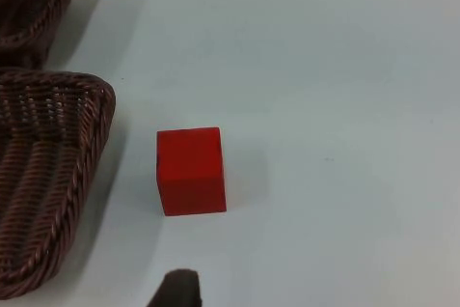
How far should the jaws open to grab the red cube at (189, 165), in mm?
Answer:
approx. 48mm
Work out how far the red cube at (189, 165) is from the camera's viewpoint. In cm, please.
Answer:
approx. 43.6cm
